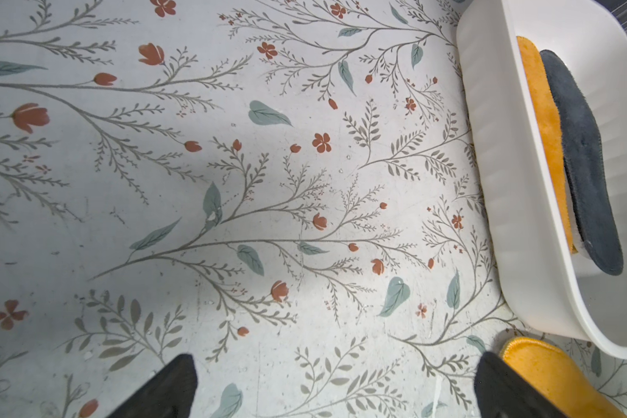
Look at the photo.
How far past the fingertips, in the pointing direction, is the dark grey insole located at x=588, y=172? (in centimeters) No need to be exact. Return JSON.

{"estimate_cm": 23}

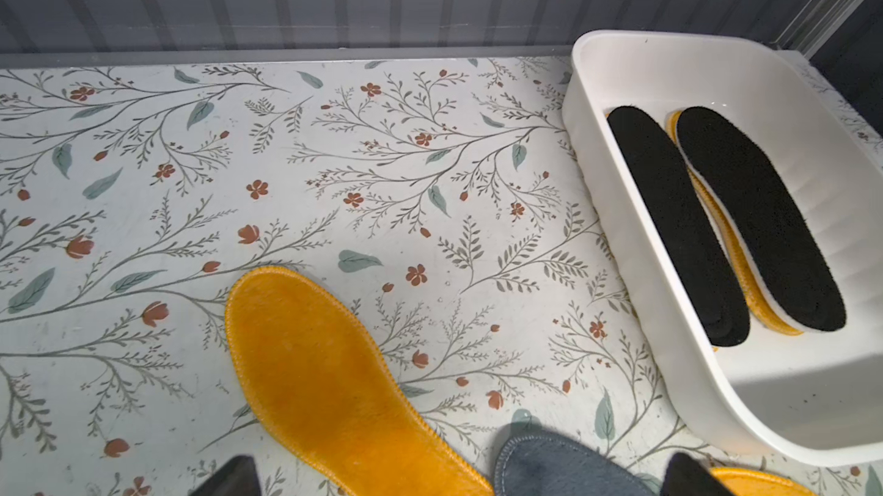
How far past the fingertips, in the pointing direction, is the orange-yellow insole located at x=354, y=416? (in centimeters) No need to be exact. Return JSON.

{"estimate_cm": 12}

